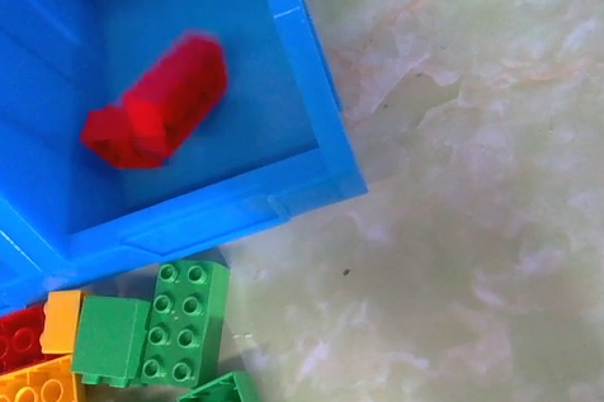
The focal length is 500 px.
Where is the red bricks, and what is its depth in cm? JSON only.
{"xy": [155, 110], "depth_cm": 24.6}
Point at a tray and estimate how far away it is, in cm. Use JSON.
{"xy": [300, 175], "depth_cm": 21.0}
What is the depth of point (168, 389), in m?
0.260
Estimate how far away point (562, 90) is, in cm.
25.2
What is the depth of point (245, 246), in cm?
27.0
